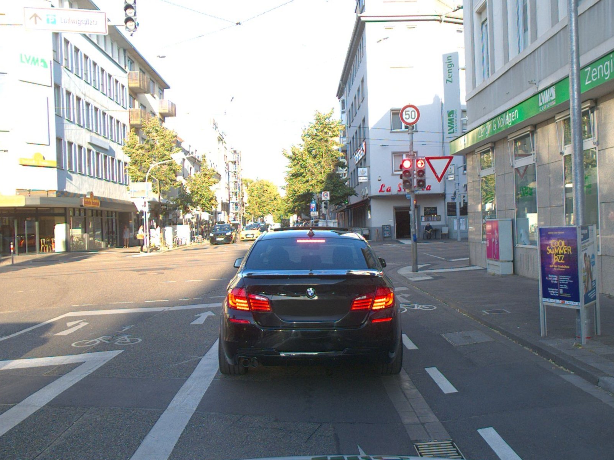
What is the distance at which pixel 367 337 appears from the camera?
5.64 meters

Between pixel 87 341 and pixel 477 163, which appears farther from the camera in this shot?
pixel 477 163

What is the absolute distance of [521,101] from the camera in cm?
1435

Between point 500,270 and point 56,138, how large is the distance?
1173 inches

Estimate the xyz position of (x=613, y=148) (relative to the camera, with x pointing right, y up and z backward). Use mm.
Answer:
(5114, 1290, -10178)

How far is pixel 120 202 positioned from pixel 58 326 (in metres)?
41.8

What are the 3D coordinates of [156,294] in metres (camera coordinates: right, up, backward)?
(-3.39, -1.38, -14.10)

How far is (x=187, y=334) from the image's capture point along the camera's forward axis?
8.95 m

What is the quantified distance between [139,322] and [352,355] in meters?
5.59

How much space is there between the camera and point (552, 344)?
6792mm

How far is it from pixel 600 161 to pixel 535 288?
264 cm

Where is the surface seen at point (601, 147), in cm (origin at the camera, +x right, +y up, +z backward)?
(511, 136, -1059)

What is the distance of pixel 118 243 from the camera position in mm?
49501

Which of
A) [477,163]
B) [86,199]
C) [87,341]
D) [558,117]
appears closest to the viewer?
[87,341]

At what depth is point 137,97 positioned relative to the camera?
5665 cm

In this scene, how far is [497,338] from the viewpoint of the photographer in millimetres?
7760

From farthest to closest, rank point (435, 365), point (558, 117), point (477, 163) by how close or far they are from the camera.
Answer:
point (477, 163) → point (558, 117) → point (435, 365)

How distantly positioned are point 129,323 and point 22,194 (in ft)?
92.5

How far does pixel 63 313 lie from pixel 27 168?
26.9 metres

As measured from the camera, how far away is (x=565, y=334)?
727 centimetres

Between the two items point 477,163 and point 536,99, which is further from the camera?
point 477,163

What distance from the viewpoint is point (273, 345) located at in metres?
5.49

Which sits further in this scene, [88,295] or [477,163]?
[477,163]
